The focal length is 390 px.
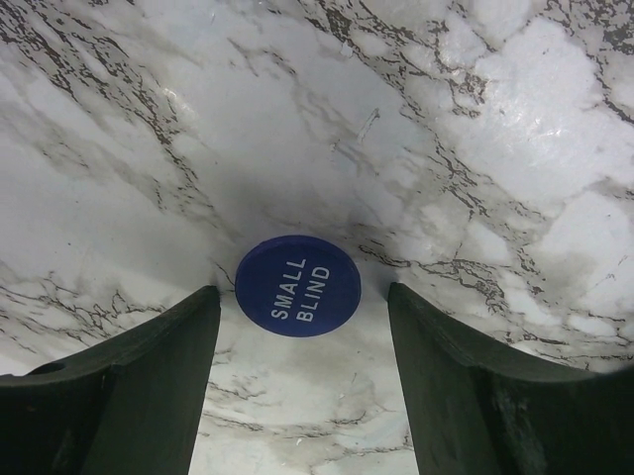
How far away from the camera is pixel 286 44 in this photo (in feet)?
0.341

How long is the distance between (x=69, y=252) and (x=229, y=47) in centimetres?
9.6

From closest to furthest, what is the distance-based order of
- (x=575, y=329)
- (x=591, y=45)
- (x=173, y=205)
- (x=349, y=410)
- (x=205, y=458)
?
(x=591, y=45)
(x=173, y=205)
(x=575, y=329)
(x=349, y=410)
(x=205, y=458)

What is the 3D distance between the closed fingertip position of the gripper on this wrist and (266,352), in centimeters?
4.1

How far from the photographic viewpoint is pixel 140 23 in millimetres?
101

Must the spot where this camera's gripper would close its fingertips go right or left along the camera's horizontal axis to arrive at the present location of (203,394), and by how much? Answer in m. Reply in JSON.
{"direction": "left", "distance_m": 0.030}

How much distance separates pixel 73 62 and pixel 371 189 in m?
0.094

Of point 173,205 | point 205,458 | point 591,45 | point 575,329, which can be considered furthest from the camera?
point 205,458

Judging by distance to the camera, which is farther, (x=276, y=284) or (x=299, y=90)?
(x=276, y=284)

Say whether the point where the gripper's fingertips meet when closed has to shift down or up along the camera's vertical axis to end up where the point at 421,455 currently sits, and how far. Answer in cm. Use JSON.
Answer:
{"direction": "down", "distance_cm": 3.8}

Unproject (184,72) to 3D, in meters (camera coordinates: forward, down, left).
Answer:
(0.108, -0.047, 0.038)

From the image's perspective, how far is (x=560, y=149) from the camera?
11.9cm

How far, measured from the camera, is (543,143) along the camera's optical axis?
4.65 inches

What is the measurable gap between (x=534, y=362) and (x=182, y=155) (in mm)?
109

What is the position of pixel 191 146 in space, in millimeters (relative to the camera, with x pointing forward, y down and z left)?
(120, -29, 39)

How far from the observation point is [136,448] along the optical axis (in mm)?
79

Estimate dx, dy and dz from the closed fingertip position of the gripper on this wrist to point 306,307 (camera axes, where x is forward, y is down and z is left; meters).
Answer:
(-0.001, 0.006, -0.001)

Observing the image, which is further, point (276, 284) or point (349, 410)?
point (349, 410)

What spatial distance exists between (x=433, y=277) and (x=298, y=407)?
0.098m

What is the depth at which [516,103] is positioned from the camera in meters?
0.112

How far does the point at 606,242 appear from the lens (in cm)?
13.7

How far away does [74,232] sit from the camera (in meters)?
0.137

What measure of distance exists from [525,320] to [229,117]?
0.138 m

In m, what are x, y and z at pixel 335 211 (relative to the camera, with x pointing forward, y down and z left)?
(0.132, -0.010, -0.005)

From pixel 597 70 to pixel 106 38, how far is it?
0.442ft

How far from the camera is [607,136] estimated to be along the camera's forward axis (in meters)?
0.117
